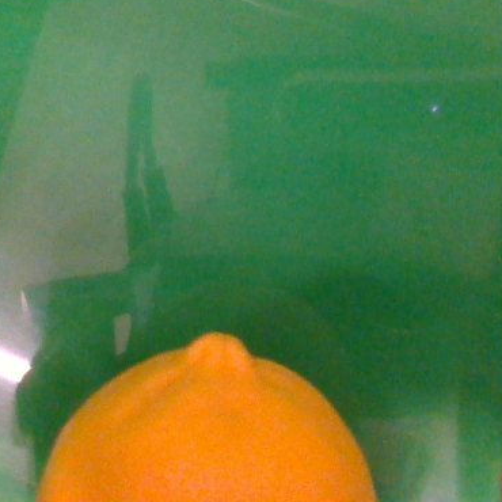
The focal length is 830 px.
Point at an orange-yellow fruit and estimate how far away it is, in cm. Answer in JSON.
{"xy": [208, 421], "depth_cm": 11.2}
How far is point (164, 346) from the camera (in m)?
0.155
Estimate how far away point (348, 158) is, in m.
0.149
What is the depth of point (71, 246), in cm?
15.5
